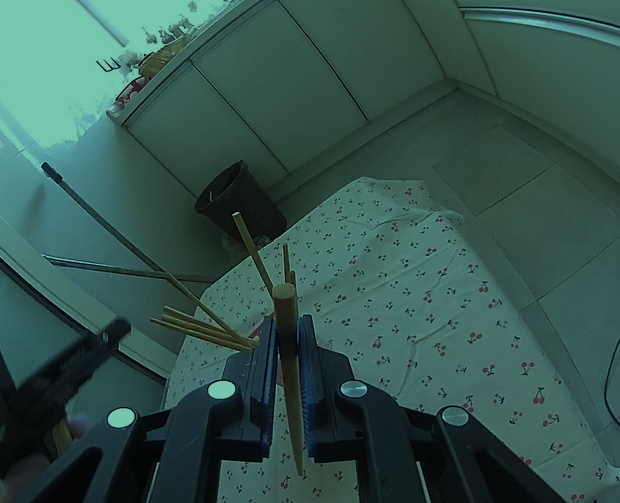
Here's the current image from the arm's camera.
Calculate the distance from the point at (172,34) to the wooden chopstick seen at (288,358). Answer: Approximately 189.6 cm.
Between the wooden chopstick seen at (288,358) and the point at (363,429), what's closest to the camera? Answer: The point at (363,429) is closer to the camera.
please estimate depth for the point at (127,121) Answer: About 111.8 cm.
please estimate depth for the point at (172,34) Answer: I'd estimate 136.8 cm.
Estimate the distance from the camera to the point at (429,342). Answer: Looks like 35.6 cm.
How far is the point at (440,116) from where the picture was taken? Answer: Close to 113.9 cm.
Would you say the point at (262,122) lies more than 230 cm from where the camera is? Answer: nope
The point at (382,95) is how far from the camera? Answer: Around 118.5 cm.
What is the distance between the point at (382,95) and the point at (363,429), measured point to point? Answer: My estimate is 133.5 cm.
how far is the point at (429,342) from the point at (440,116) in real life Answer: roughly 107.9 cm
